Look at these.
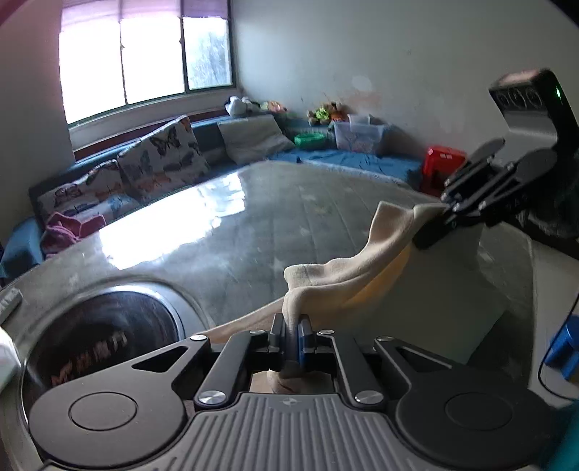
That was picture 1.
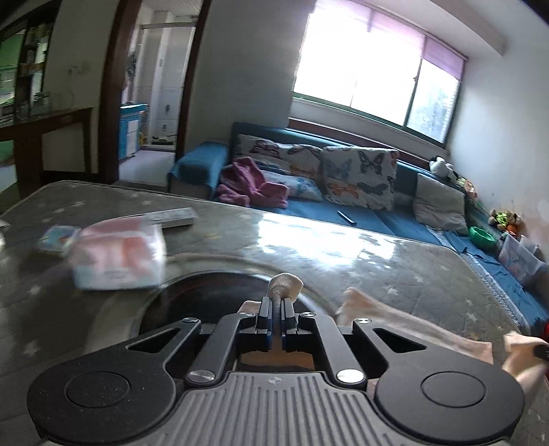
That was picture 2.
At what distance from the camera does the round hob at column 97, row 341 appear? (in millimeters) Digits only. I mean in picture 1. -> 230
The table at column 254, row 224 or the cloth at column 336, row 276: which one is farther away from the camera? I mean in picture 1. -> table
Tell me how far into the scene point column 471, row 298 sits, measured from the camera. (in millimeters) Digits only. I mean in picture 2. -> 430
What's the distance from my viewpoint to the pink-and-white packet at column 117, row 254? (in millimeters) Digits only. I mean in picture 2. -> 262
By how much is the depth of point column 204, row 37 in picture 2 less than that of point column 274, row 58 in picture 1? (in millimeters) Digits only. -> 907
